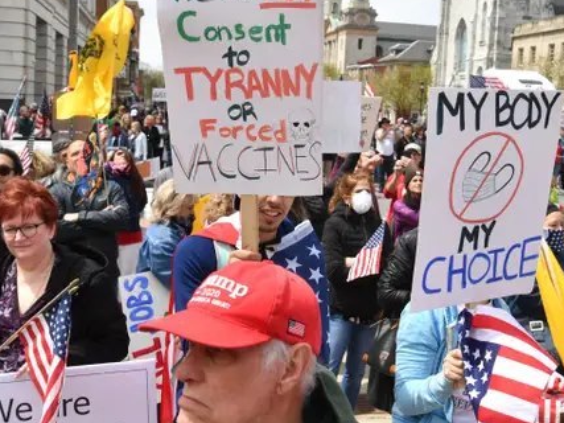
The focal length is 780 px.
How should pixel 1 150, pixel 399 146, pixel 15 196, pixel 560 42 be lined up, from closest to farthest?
pixel 15 196
pixel 1 150
pixel 399 146
pixel 560 42

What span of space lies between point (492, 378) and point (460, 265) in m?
0.44

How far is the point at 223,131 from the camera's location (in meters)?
3.42

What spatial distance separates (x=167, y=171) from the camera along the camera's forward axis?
7867 millimetres

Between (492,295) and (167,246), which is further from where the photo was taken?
(167,246)

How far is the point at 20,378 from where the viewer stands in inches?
138

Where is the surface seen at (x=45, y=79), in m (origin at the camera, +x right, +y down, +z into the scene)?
(-10.21, -5.69, 33.94)

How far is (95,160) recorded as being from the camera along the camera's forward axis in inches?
273

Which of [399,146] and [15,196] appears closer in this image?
[15,196]

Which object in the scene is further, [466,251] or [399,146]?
[399,146]

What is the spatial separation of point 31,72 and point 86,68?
2559 centimetres

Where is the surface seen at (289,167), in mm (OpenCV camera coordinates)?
(36, -196, 3444)

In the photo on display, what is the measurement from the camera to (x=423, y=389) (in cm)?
312

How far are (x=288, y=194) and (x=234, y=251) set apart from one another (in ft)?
1.32

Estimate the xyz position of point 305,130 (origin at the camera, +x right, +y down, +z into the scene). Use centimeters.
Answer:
(11, -36, 343)

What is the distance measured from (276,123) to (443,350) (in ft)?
3.94

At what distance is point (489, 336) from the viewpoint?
2.96 metres

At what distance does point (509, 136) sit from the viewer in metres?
3.05

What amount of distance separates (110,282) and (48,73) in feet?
108

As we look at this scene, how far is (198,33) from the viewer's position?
11.0 feet

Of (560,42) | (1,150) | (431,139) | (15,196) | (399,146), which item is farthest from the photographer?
(560,42)

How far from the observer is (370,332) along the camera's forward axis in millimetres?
5661

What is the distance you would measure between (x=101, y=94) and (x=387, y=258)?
2469 millimetres
